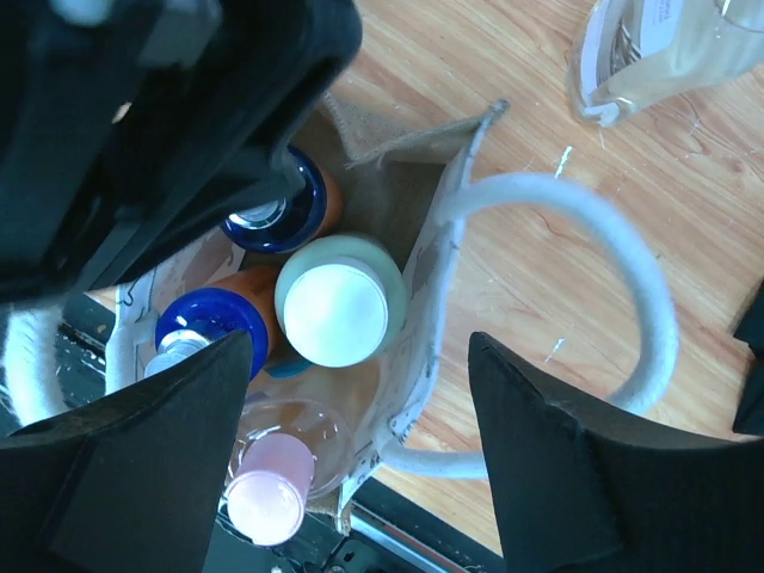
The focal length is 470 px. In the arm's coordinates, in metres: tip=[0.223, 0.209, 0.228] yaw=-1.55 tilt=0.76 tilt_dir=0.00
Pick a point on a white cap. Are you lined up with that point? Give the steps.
White cap: at (336, 305)
Where the gripper would land if lowered straight down: (361, 313)
Offset right in the image ≈ -0.012 m
Offset up in the image ≈ 0.003 m
Image right, in the arm's axes = (cos(yaw), sin(yaw)) = (cos(-1.55), sin(-1.55)) = (0.021, -1.000)
Image up, in the arm's axes = (-sin(yaw), cos(yaw)) = (1.000, 0.021)
Move = offset right * image right + offset up * image up = -0.012 * (0.021, -1.000) + 0.003 * (1.000, 0.021) = (0.003, 0.012) m
Target = tip + move = (0.223, 0.209) + (0.003, 0.012) = (0.226, 0.221) m
Length of the move = sqrt(0.003^2 + 0.012^2) = 0.012 m
Lined up (within 0.02 m)? 0.012 < 0.02, so yes
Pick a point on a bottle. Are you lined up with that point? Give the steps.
Bottle: at (279, 226)
Where the gripper would land if lowered straight down: (361, 313)
Offset right in the image ≈ -0.039 m
Offset up in the image ≈ 0.039 m
Image right, in the arm's axes = (cos(yaw), sin(yaw)) = (cos(-1.55), sin(-1.55)) = (0.021, -1.000)
Image up, in the arm's axes = (-sin(yaw), cos(yaw)) = (1.000, 0.021)
Move = offset right * image right + offset up * image up = -0.039 * (0.021, -1.000) + 0.039 * (1.000, 0.021) = (0.038, 0.040) m
Target = tip + move = (0.223, 0.209) + (0.038, 0.040) = (0.261, 0.249) m
Length of the move = sqrt(0.038^2 + 0.040^2) = 0.055 m
Lined up (within 0.02 m)? 0.055 >= 0.02, so no
